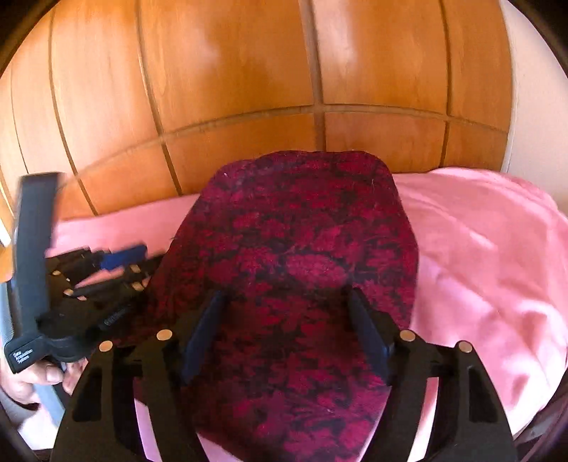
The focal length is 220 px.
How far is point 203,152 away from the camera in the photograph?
51.0cm

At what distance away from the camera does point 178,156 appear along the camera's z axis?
1.676 feet

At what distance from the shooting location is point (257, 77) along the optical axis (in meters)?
0.387

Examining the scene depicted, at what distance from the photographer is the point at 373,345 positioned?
0.239 ft

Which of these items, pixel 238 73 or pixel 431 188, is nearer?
pixel 431 188

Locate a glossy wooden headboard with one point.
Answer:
(248, 89)

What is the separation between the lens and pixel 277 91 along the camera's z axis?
0.412m

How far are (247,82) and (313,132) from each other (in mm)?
197

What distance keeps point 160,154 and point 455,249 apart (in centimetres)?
66.2

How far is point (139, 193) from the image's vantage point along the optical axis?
573mm

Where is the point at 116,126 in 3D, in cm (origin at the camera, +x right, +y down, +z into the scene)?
(-47.5, -31.5, 42.3)

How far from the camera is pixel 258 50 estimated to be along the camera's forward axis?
0.340m

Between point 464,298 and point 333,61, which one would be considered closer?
point 464,298

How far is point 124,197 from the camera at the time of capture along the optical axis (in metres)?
0.576

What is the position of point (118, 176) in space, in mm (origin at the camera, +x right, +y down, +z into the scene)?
(-523, -195, 526)

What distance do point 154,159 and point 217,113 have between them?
0.748ft

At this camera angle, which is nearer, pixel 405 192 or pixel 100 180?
pixel 405 192

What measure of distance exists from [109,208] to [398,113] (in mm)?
918

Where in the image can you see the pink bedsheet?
[489, 270]
